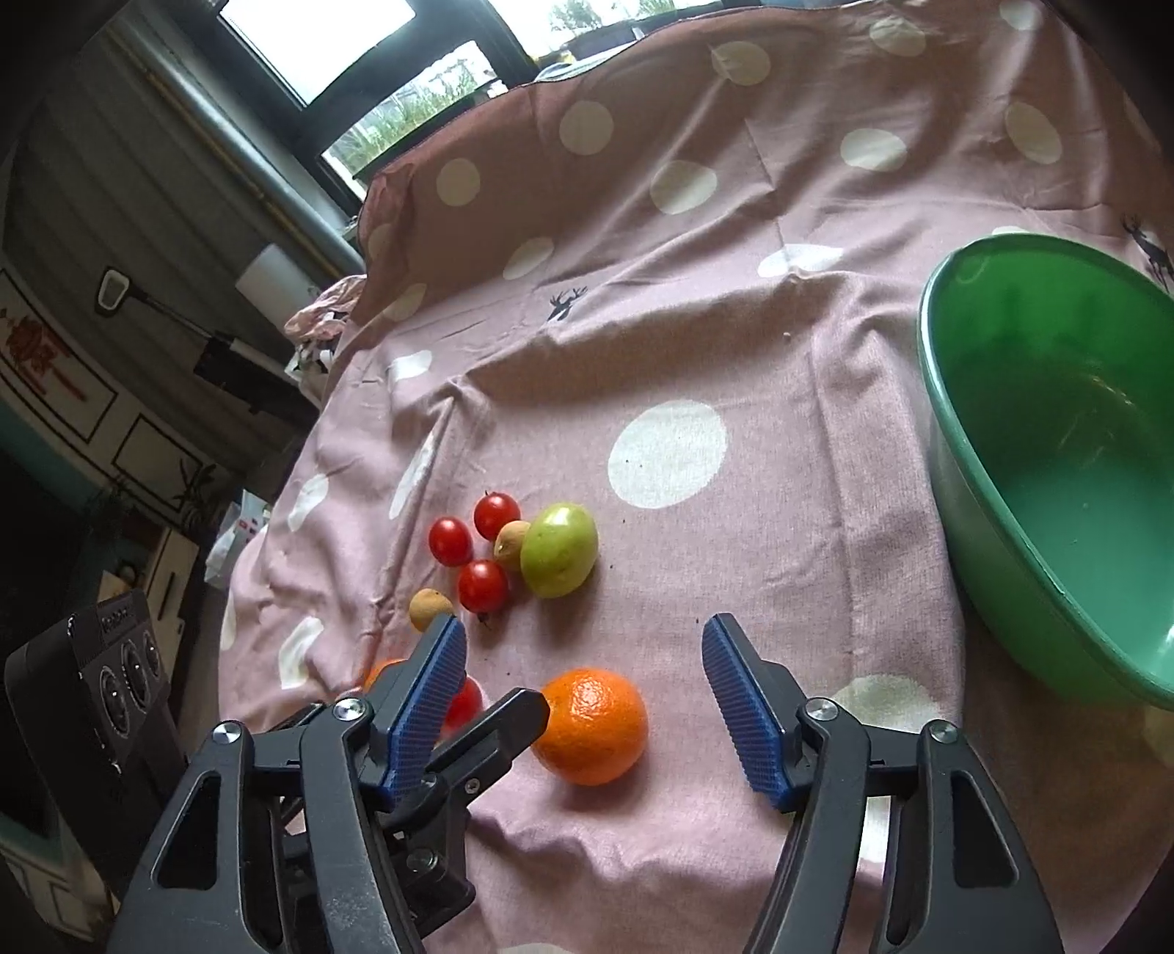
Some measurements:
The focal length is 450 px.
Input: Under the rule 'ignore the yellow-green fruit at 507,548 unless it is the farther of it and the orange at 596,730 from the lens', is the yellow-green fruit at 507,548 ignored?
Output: No
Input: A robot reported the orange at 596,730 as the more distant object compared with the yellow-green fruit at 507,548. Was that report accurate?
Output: No
